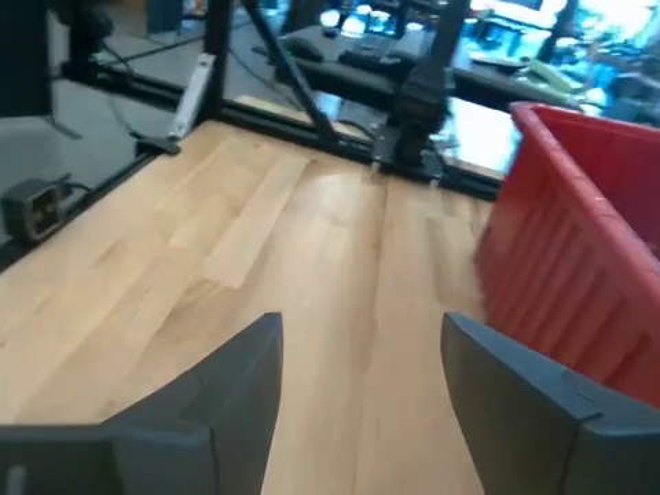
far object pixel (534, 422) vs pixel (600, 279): Pixel (600, 279)
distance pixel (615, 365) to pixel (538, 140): 23 cm
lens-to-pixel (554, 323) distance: 34 cm
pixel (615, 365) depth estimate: 25 cm
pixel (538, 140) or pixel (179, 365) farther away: Pixel (538, 140)
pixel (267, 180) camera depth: 64 cm
